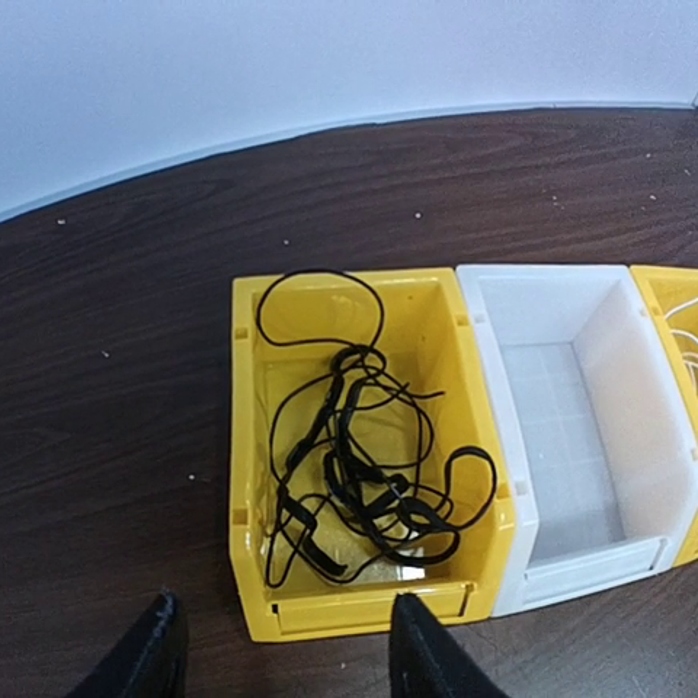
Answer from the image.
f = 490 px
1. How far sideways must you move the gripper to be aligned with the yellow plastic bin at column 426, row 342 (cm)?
Around 7.9 centimeters right.
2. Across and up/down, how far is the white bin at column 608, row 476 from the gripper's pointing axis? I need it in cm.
It's 20.9 centimeters right and 8.9 centimeters down in the gripper's frame.
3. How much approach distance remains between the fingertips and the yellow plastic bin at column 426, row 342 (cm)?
It's 19.2 centimeters.
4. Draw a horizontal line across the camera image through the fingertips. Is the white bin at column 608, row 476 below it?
No.
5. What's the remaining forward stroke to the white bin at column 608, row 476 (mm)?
Roughly 151 millimeters ahead of the tips.
